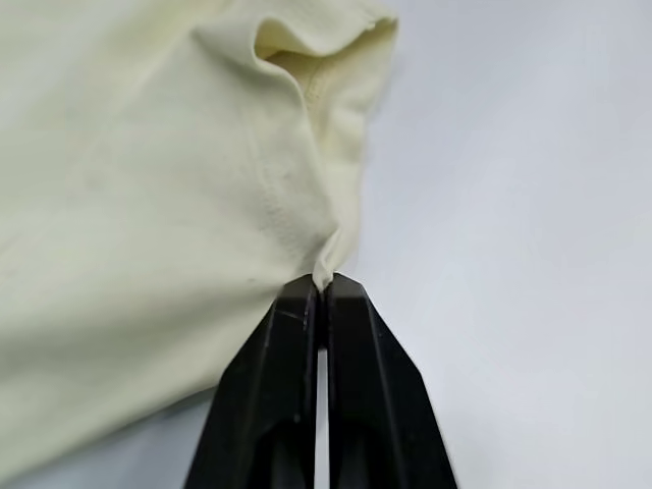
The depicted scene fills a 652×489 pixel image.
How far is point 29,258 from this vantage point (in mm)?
100

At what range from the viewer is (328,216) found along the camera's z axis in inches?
3.89

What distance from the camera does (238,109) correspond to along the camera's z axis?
0.104m

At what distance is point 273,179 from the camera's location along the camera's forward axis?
9.9cm

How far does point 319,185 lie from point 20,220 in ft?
0.332

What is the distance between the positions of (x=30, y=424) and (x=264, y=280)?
3.27 inches

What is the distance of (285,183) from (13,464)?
0.395ft

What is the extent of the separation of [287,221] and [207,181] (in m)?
0.030

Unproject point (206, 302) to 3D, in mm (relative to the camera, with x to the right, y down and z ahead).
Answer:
(-35, 12, 91)

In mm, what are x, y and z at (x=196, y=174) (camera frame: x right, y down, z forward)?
(-43, -29, 102)

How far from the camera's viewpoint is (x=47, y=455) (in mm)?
92

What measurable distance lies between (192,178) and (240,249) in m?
0.030

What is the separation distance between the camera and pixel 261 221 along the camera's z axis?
98mm

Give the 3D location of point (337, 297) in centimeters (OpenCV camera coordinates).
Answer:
(0.3, 0.9, 7.4)

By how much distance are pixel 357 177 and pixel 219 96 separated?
0.054 m

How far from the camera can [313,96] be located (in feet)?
0.359

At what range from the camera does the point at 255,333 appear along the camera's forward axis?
6.8 cm

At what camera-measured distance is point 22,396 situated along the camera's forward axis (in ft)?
0.300
